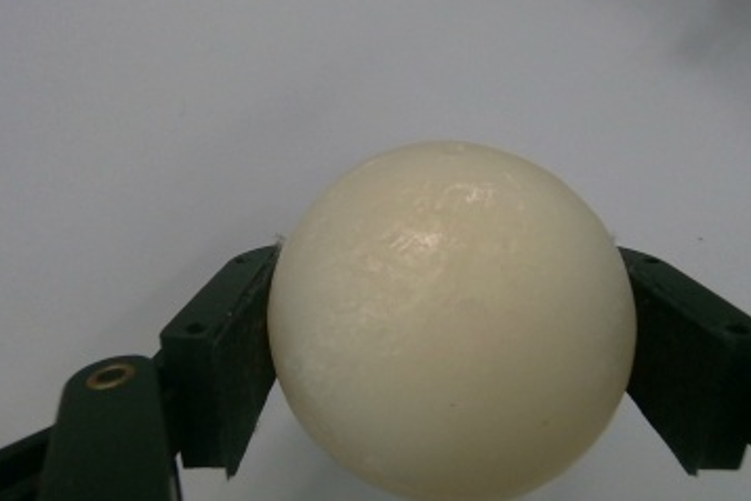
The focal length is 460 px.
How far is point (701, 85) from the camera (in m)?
0.210
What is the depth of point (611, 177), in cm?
18.9
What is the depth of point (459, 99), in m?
0.206
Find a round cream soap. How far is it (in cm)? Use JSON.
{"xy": [451, 316], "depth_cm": 6.7}
